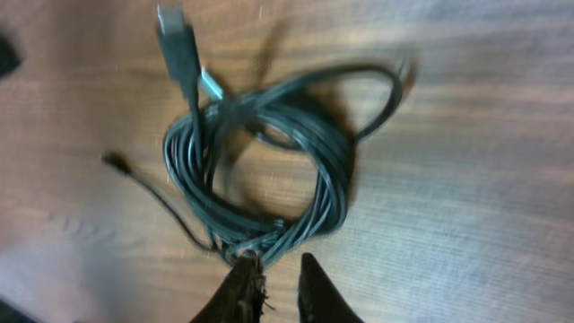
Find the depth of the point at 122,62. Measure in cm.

Approximately 22.0 centimetres

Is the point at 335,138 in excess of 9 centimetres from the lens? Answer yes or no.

Yes

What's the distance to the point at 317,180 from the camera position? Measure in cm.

Approximately 16.5 centimetres

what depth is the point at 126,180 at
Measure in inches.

Approximately 10.5 inches

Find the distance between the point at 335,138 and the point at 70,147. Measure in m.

Approximately 0.284 metres

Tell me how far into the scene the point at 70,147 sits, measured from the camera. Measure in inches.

Approximately 11.6 inches

